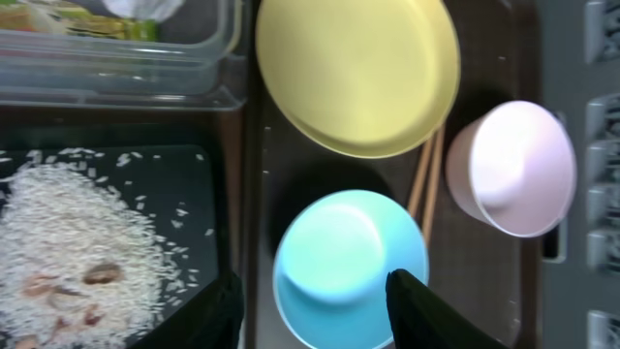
Work out where to send the fingers, relative to themselves, to reach the yellow plate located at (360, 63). (Unit: centimeters) -> 4.4 centimetres to the right, then 3.8 centimetres up, then 22.9 centimetres forward
